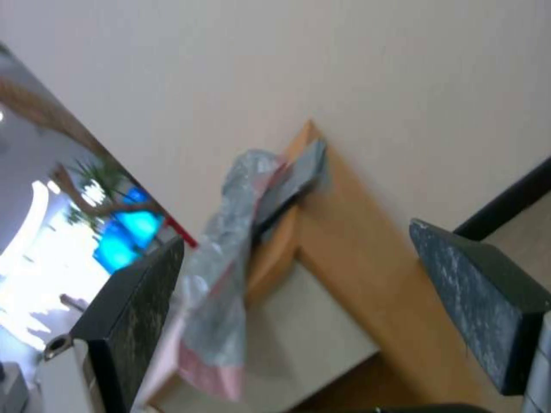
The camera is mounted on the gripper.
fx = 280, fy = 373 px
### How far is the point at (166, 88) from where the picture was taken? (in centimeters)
62.9 centimeters or so.

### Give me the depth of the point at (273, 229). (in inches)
It's roughly 14.1 inches from the lens.

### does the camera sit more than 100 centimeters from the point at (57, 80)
no

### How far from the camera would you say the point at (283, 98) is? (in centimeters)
Somewhere near 59.9 centimeters.

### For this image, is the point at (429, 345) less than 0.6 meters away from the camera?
yes

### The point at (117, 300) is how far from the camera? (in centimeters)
It's about 8.1 centimeters away.

